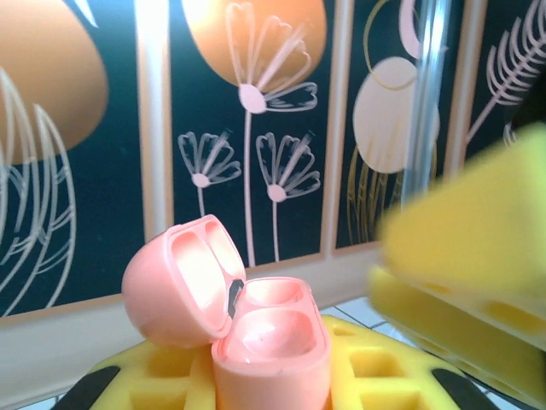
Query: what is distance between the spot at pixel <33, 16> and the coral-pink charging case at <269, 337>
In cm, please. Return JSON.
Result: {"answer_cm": 49.2}
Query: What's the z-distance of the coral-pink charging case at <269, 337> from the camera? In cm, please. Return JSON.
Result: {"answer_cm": 6.7}
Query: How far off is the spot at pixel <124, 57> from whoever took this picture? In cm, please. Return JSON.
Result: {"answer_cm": 44.7}
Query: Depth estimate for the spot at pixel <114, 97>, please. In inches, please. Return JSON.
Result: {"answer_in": 17.7}
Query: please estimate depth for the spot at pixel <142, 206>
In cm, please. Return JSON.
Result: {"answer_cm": 49.8}
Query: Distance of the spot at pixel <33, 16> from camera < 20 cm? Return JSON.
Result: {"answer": false}
